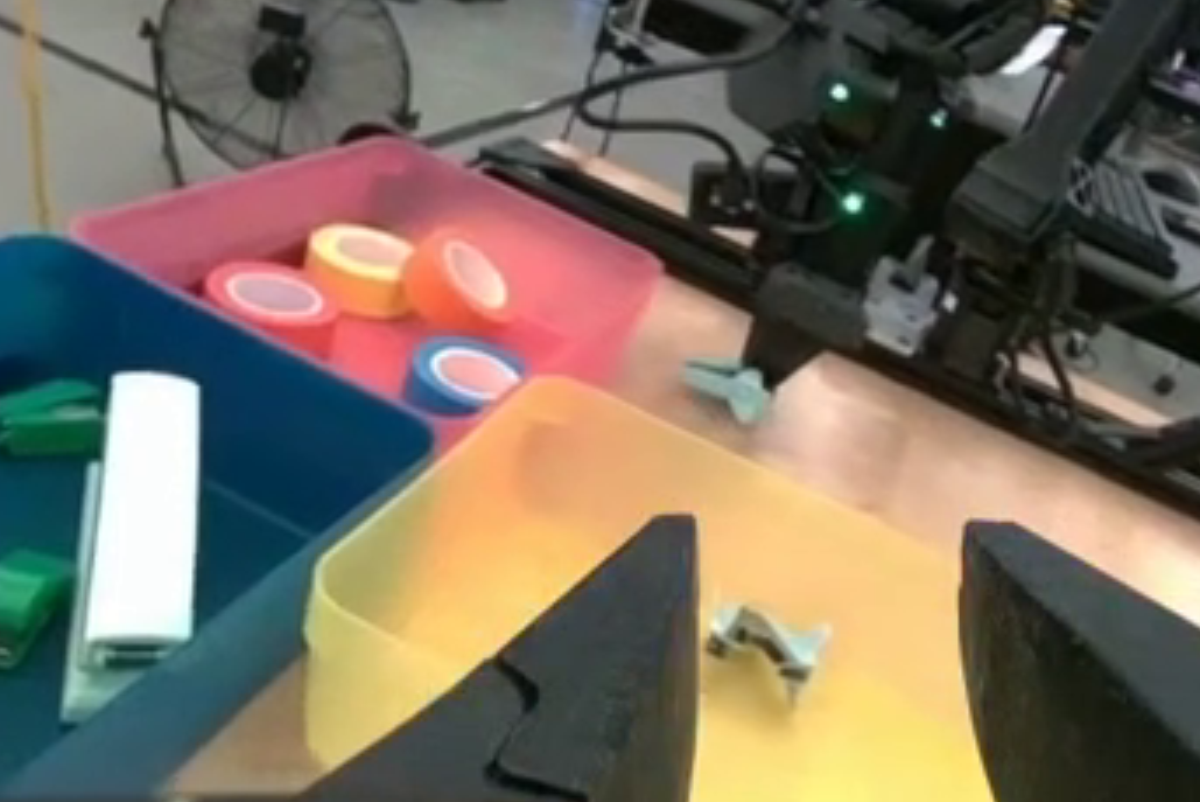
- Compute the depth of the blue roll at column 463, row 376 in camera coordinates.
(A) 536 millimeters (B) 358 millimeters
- A
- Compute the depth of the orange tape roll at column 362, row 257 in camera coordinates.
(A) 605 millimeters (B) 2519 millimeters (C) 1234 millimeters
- A
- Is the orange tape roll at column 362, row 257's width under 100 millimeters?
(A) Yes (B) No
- A
